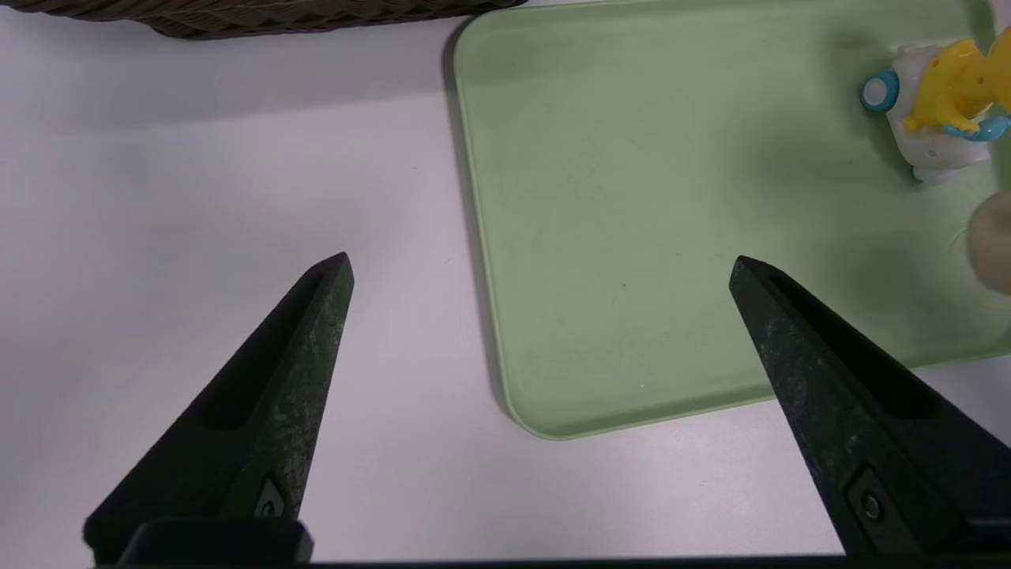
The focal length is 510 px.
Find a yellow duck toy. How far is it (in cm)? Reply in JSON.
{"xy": [967, 76], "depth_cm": 29.8}
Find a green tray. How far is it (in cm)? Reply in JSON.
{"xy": [679, 148], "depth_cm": 34.1}
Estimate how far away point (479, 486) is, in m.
0.316
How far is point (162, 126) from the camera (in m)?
0.308
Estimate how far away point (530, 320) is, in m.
0.323
